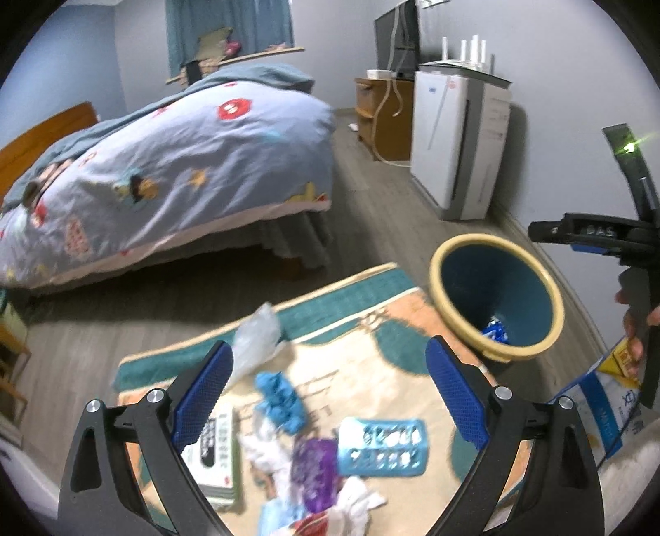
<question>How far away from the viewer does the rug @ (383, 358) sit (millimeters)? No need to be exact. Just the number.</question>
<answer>310</answer>
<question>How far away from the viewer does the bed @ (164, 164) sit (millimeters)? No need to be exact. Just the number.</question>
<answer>442</answer>
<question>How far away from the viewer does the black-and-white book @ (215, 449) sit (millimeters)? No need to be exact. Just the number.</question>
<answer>215</answer>
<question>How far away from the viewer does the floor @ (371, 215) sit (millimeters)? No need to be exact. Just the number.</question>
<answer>962</answer>
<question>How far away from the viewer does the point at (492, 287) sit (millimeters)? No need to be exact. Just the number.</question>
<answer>469</answer>
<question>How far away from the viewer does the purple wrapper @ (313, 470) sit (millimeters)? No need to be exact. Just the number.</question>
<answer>197</answer>
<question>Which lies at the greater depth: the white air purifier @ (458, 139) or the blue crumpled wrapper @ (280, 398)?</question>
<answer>white air purifier</answer>
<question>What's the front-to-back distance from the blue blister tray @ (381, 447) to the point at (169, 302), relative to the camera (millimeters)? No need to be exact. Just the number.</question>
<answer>473</answer>
